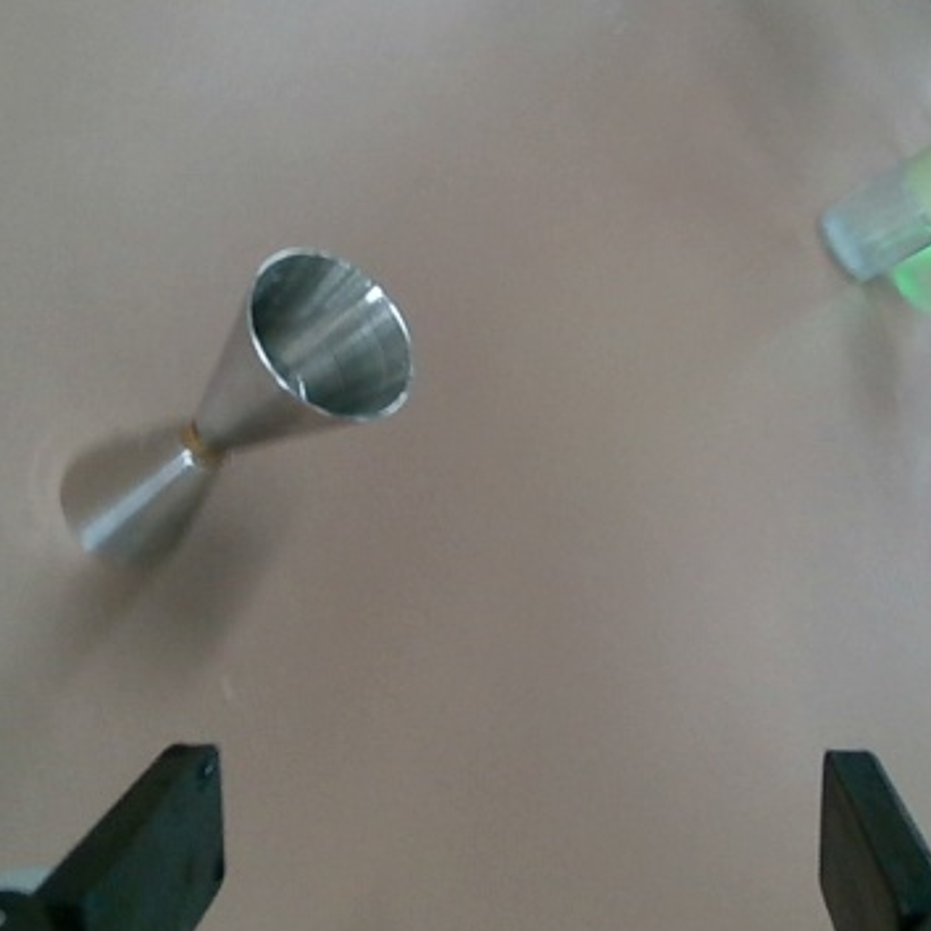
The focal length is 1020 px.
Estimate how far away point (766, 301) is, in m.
0.72
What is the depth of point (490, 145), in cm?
55.2
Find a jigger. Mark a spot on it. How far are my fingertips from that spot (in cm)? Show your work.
Where the fingertips would meet: pixel (526, 767), depth ~ 16.4 cm
Jigger: pixel (314, 356), depth ~ 29.6 cm
Ahead = object depth - fingertip depth = 29.6 - 16.4 = 13.2 cm
Right of the fingertips ~ -7.0 cm
Down from the fingertips ~ -7.0 cm
Total distance = sqrt(ahead**2 + right**2 + down**2) = sqrt(13.2**2 + (-7.0)**2 + (-7.0)**2) = 16.5 cm
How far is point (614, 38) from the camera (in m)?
0.72
